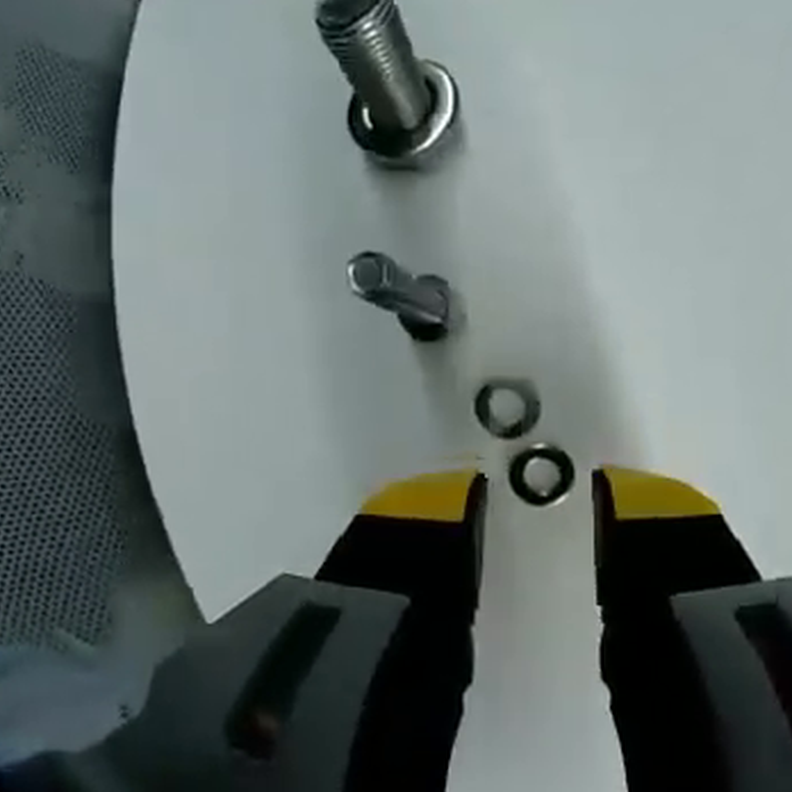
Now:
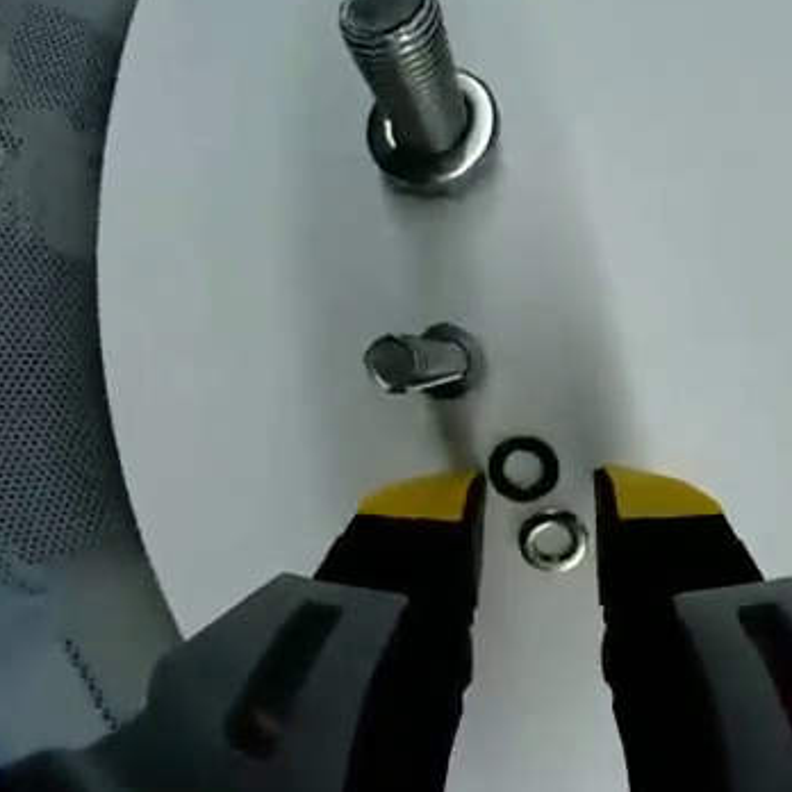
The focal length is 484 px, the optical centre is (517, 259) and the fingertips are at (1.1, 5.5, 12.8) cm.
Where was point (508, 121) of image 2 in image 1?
[470, 101]
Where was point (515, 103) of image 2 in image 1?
[477, 85]
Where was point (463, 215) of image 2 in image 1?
[435, 186]
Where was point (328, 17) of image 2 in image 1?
[305, 20]
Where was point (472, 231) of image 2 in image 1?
[444, 201]
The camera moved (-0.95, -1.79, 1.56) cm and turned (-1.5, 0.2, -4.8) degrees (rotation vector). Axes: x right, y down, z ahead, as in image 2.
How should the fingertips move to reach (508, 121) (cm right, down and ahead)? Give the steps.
In image 1: (470, 101)
Lens distortion: too large to triangulate
Depth by eye ≈ 14.6 cm
Right of the camera = (x - centre x) · depth / focal length = (508 - 517) · 14.6 / 484 = -0.3 cm
Down from the camera = (y - centre y) · depth / focal length = (121 - 259) · 14.6 / 484 = -4.2 cm
Offset = (right, down, depth) - fingertips = (-0.3, -4.2, 14.6) - (1.1, 5.5, 12.8) = (-1.4, -9.7, 1.8) cm
If I closed now, would that point be between the fingertips? no
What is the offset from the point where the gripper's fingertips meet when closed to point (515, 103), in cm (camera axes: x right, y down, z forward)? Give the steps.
In image 1: (477, 85)
Lens distortion: too large to triangulate
Depth by eye ≈ 14.7 cm
Right of the camera ≈ -0.1 cm
Down from the camera ≈ -4.9 cm
Offset = (right, down, depth) - fingertips = (-0.1, -4.9, 14.7) - (1.1, 5.5, 12.8) = (-1.2, -10.4, 1.9) cm
If I closed now, would that point be between the fingertips? no
